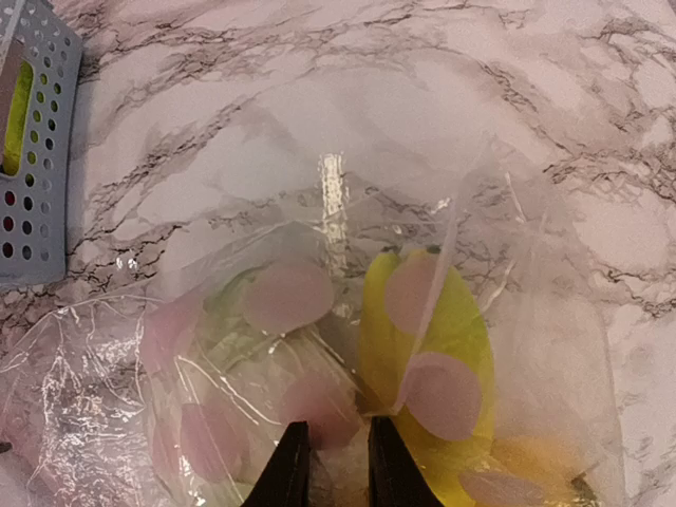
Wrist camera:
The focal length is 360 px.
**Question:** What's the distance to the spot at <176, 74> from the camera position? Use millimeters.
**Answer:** Its depth is about 203 mm.

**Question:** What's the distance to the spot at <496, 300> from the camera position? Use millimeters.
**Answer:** Its depth is about 170 mm.

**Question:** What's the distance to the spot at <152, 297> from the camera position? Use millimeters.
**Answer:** Its depth is about 190 mm.

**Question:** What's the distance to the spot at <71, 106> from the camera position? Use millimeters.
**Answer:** Its depth is about 205 mm.

